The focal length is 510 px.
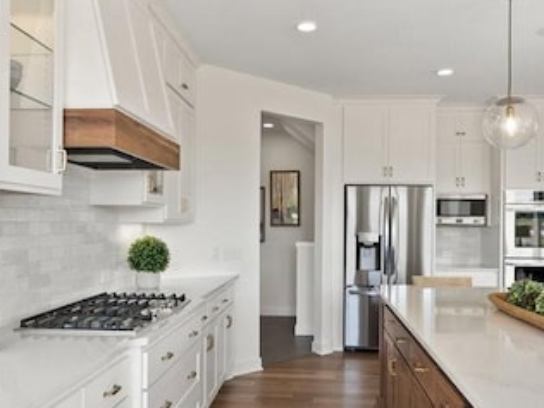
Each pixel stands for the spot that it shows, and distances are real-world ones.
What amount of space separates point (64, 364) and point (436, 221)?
468 centimetres

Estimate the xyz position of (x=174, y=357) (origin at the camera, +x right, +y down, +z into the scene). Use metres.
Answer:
(-0.46, 0.73, 2.39)

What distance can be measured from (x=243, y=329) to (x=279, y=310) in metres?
2.62

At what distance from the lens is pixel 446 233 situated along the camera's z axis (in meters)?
6.04

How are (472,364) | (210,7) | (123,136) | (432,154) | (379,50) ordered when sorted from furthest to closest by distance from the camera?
(432,154) > (379,50) > (210,7) > (123,136) > (472,364)

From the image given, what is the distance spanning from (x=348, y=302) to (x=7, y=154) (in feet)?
13.6

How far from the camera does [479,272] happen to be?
221 inches

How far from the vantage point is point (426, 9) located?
3201mm

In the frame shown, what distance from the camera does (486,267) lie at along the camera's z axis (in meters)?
5.78

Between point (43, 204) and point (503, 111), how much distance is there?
2.66 m

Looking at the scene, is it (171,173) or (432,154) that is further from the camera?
(432,154)

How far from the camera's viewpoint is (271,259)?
7.03m

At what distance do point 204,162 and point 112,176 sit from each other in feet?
4.94

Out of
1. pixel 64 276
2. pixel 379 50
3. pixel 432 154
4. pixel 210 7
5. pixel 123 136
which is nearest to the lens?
pixel 123 136

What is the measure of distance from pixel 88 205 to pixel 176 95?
1050 millimetres

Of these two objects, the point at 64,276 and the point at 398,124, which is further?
the point at 398,124

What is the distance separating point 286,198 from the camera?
7014 millimetres

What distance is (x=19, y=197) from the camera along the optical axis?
230 cm

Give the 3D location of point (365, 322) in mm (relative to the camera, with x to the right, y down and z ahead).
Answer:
(972, 1237, 5220)

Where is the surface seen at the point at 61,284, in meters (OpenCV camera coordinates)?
(-1.08, 0.42, 2.61)

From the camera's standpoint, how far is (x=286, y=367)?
4.63 meters

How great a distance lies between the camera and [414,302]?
9.53 feet
